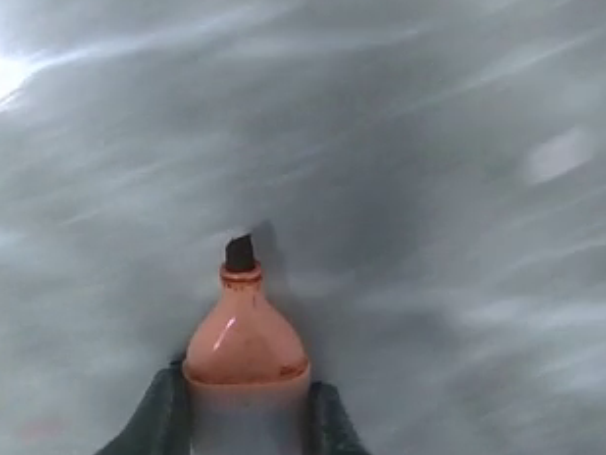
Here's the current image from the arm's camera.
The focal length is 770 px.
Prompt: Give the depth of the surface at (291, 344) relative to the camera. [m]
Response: Somewhere near 0.139 m.

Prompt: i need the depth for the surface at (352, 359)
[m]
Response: The surface at (352, 359) sits about 0.151 m away.

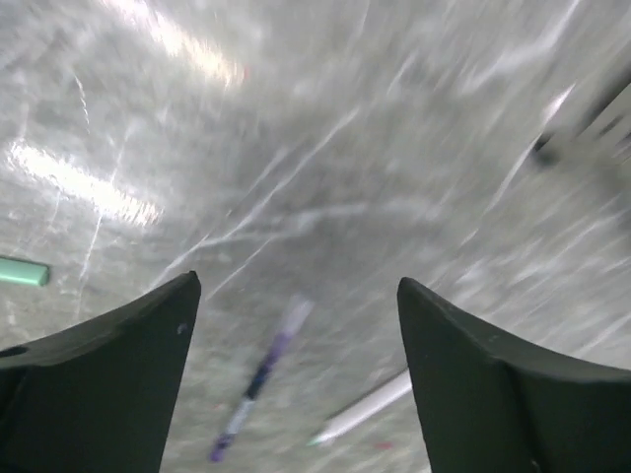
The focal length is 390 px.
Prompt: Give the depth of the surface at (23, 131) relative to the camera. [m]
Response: Somewhere near 0.197 m.

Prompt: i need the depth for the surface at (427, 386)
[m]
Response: The surface at (427, 386) sits about 0.110 m away.

